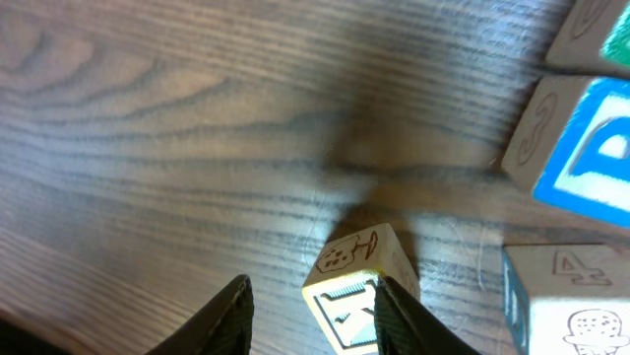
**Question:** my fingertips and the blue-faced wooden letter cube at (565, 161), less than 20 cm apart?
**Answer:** Yep.

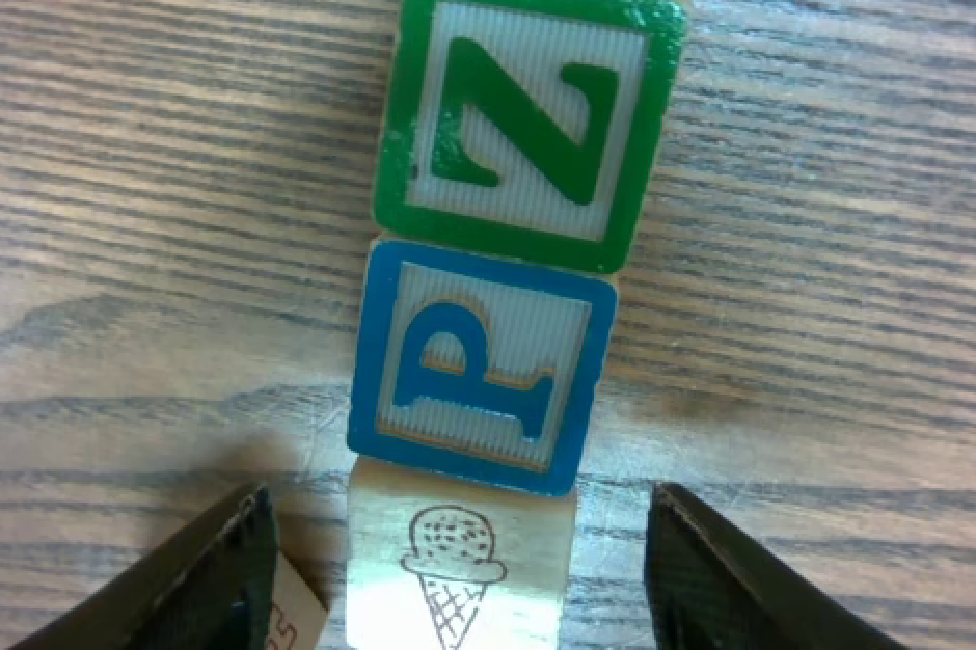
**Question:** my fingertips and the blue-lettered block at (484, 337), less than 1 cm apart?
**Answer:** Nope.

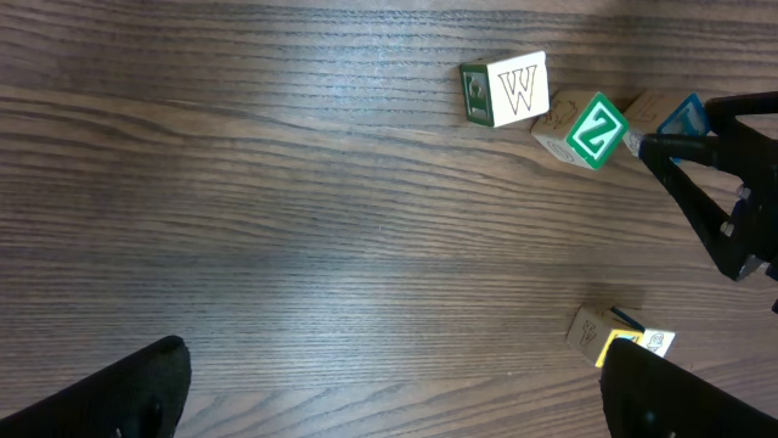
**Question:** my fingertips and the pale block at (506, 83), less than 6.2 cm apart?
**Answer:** Nope.

